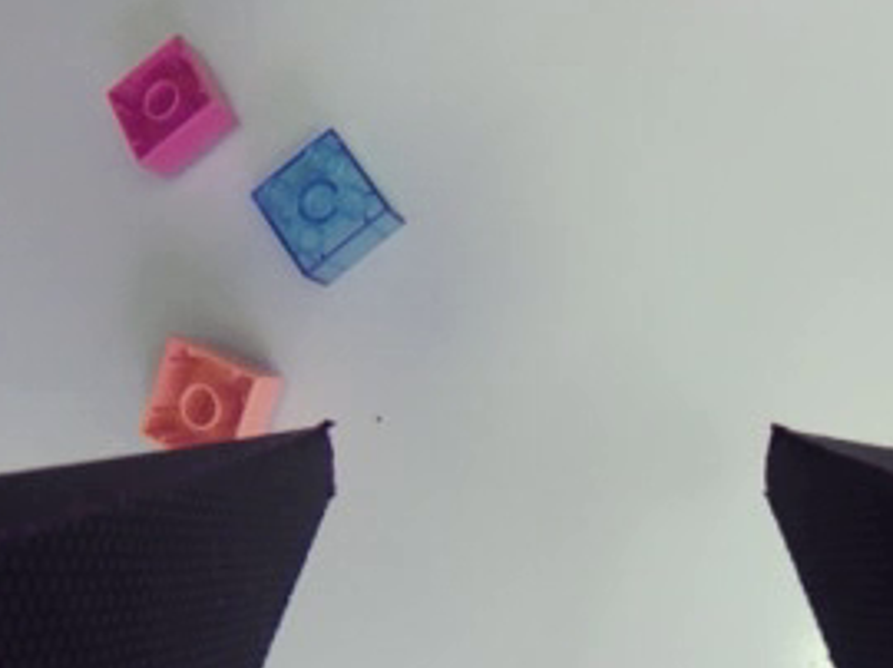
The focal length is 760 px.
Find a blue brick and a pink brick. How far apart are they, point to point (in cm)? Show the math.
Blue brick: at (329, 209), depth ~ 20.2 cm
Pink brick: at (173, 110), depth ~ 20.6 cm
Offset across the image ~ 6.3 cm
Depth offset = 20.6 - 20.2 = 0.4 cm
Straight-line distance = sqrt(offset across the image**2 + depth offset**2) = sqrt(6.3**2 + 0.4**2) = 6.3 cm
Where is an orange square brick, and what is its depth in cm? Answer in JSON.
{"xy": [216, 395], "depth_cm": 19.1}
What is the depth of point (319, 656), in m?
0.20
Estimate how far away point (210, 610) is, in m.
0.08
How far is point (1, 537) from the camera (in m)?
0.04
